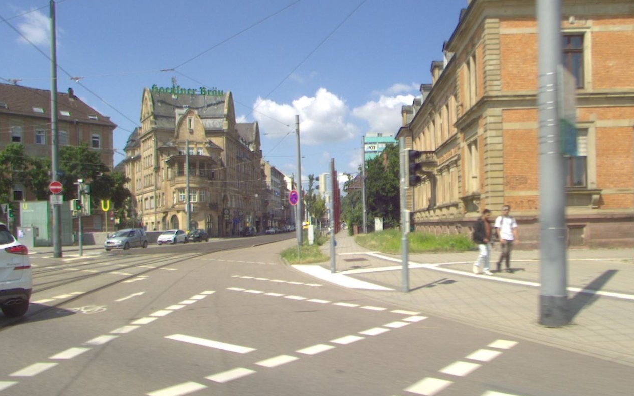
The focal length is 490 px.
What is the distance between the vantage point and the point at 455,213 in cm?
3203

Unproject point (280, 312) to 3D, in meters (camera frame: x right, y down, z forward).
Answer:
(-0.64, 1.99, 8.82)

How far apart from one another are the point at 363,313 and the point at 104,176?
195 ft

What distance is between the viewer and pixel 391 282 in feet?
42.0

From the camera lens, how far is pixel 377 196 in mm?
66252

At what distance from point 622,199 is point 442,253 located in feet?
27.3

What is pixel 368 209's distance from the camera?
6930 cm

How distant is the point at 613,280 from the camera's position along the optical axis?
36.5ft

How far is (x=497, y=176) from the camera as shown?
847 inches

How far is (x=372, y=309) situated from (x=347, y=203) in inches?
2602

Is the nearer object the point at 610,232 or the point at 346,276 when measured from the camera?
the point at 346,276

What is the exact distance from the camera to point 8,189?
56283mm

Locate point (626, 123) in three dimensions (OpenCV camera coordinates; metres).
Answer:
(13.61, -3.16, 21.35)

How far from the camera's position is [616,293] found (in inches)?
375

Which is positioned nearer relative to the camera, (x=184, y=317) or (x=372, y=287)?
(x=184, y=317)

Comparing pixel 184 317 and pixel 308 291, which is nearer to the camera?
pixel 184 317

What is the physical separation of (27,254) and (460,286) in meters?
8.72

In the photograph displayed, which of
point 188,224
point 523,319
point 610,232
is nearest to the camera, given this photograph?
point 523,319

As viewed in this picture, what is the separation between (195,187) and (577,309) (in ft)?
237

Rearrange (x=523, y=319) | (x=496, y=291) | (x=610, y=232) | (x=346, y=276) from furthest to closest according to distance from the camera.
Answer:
1. (x=610, y=232)
2. (x=346, y=276)
3. (x=496, y=291)
4. (x=523, y=319)

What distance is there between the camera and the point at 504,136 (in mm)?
21667

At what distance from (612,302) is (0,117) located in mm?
70250

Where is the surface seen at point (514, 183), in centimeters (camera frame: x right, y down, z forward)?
(874, -63, 2151)
